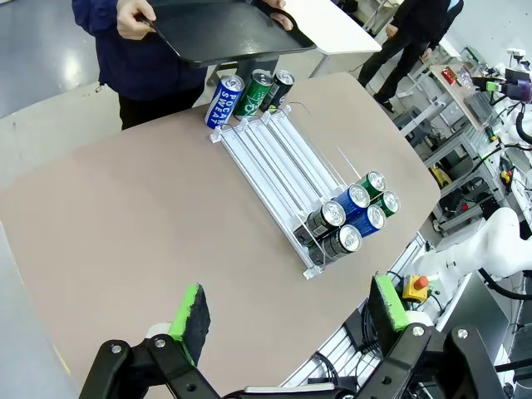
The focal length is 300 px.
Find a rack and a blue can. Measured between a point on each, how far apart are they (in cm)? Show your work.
Rack: at (293, 178), depth ≈ 70.0 cm
Blue can: at (229, 89), depth ≈ 57.8 cm
Difference in the image plane ≈ 21.9 cm
Depth difference = 70.0 - 57.8 = 12.2 cm
Straight-line distance = √(difference in the image plane² + depth difference²) = √(21.9² + 12.2²) = 25.1 cm
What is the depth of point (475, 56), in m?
2.583
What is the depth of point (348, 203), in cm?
57.2
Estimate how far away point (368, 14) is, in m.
3.128
